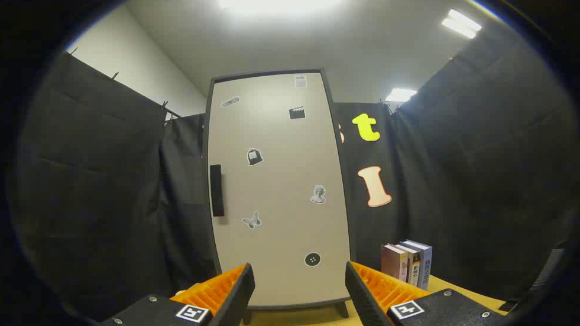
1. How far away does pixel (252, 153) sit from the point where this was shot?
Somewhere near 18.4 in.
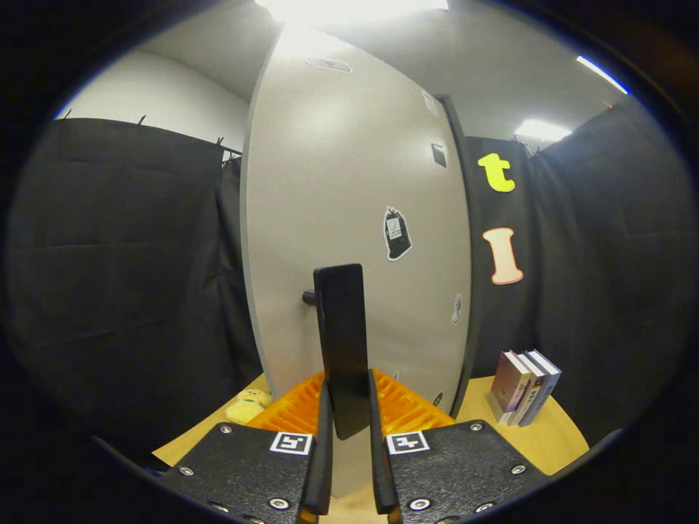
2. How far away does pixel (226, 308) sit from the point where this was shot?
Somewhere near 39.9 in.
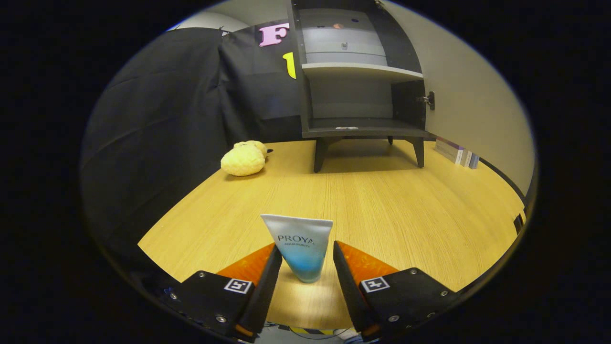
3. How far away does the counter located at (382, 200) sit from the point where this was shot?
Somewhere near 11.5 in.
